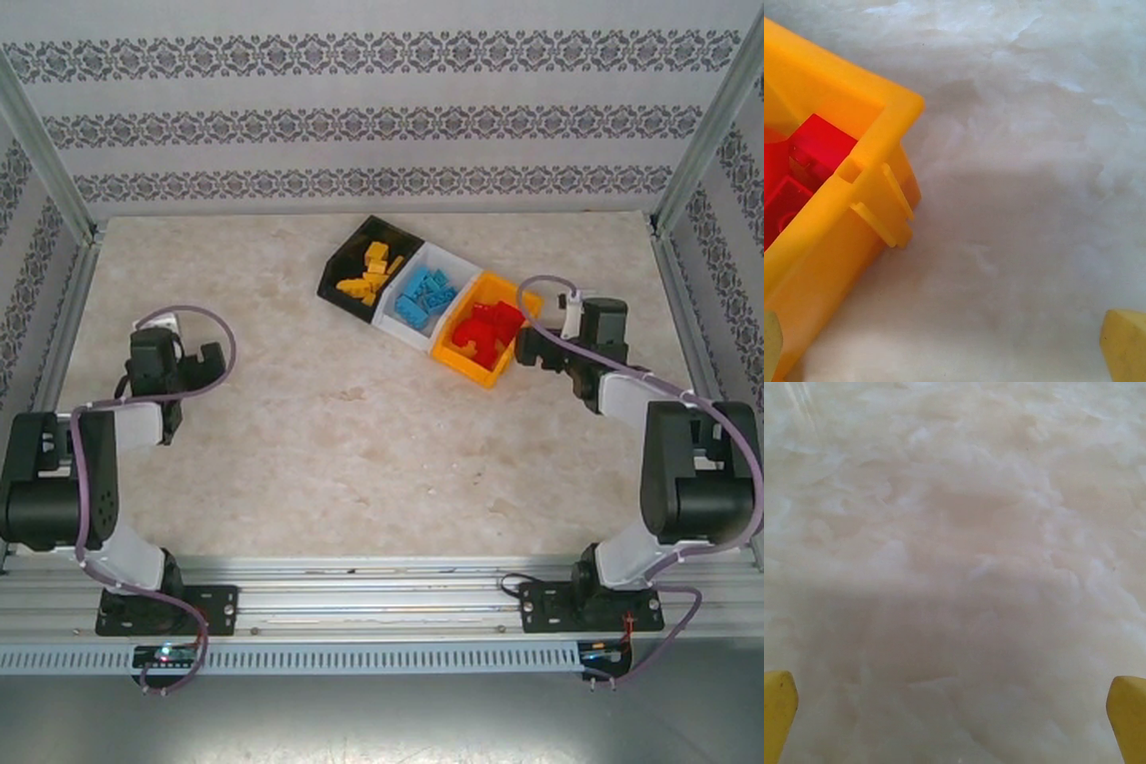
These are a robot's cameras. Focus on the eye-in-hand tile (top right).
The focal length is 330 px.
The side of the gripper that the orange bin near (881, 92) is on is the left.
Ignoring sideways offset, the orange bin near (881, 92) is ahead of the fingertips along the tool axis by 1.9 inches.
